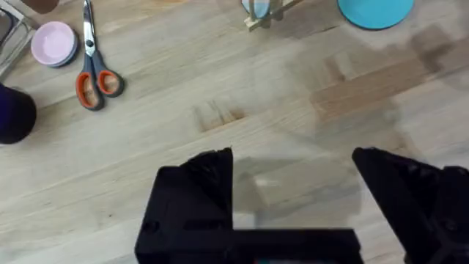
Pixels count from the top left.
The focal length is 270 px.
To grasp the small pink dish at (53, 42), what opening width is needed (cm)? 8.5 centimeters
